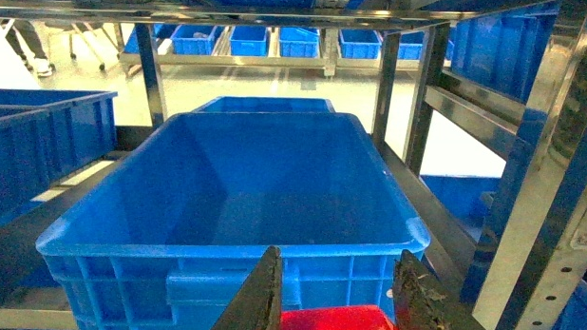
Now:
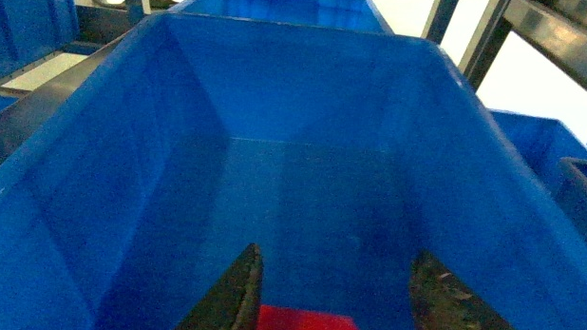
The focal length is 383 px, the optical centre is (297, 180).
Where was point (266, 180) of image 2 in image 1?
[251, 215]
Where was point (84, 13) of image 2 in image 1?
[121, 131]
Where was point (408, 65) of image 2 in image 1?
[338, 130]
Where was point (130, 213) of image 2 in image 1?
[161, 230]
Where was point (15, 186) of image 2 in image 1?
[114, 182]
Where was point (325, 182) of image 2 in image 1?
[293, 213]
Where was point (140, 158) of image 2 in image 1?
[167, 196]
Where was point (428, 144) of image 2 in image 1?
[351, 173]
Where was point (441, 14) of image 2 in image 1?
[381, 104]
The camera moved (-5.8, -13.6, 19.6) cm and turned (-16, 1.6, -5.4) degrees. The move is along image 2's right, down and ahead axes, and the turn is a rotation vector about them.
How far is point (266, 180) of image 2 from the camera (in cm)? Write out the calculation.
Match in image 1: (251, 215)
Lens distortion: small
Corrected for the turn = (251, 215) rotated by (16, -1.6, 5.4) degrees = (241, 102)
Parallax in y = 102 - 180 = -78 px
Pixels from centre = 102 - 180 = -78 px
Depth = (focal length · move down - pixels from centre · move ahead) / parallax = (383 · (-13.6) - (-78) · 19.6) / (-78) = (-5208.8 - (-1528.8)) / (-78) = -3680 / (-78) = 47.2 cm
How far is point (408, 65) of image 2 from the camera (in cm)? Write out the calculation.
Match in image 1: (338, 130)
Lens distortion: small
Corrected for the turn = (338, 130) rotated by (16, -1.6, 5.4) degrees = (340, 19)
Parallax in x = 340 - 408 = -68 px
Pixels from centre = 340 - 297 = 43 px
Depth = (focal length · move right - pixels from centre · move ahead) / parallax = (383 · (-5.8) - 43 · 19.6) / (-68) = (-2221.4 - 842.8) / (-68) = -3064.2 / (-68) = 45.1 cm
